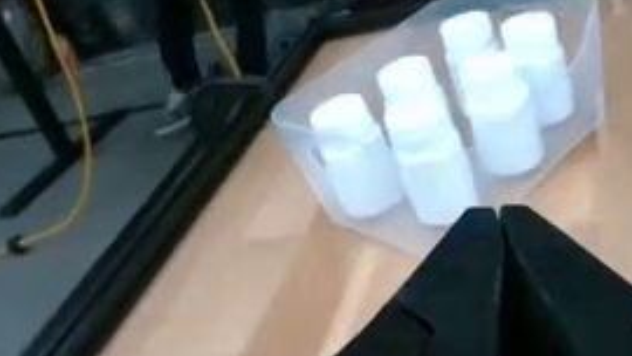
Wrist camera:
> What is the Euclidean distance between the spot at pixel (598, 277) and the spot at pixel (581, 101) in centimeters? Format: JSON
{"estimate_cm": 41.5}
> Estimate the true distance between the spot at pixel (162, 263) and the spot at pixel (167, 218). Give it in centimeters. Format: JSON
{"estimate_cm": 3.6}
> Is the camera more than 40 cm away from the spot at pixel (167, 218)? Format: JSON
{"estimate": true}
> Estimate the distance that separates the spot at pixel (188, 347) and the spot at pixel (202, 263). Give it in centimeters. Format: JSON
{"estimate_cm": 8.2}
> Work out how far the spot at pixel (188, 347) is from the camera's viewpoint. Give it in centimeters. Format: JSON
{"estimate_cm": 44.9}
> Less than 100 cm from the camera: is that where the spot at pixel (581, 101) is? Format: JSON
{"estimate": true}
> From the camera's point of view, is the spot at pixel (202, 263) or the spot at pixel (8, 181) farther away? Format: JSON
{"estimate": "spot at pixel (8, 181)"}
